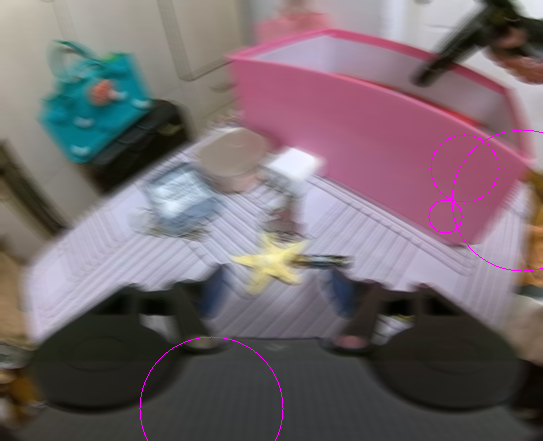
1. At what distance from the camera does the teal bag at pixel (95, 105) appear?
54.0 centimetres
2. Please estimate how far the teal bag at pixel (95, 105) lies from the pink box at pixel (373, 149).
72.2 centimetres
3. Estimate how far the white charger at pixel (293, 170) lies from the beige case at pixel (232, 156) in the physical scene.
6.5 centimetres
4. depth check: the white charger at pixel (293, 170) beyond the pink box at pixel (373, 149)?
yes
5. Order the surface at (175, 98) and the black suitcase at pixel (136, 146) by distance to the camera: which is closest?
the black suitcase at pixel (136, 146)
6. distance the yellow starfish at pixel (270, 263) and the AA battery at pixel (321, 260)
4.0 centimetres
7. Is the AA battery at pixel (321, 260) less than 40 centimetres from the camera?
yes
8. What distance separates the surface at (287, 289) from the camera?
19.1 centimetres
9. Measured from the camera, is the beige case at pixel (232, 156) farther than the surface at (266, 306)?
yes
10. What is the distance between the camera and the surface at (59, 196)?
69.7 centimetres
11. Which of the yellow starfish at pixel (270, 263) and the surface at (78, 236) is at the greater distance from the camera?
the surface at (78, 236)
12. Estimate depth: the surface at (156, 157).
74.9 centimetres
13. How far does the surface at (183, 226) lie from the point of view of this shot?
22.1 centimetres
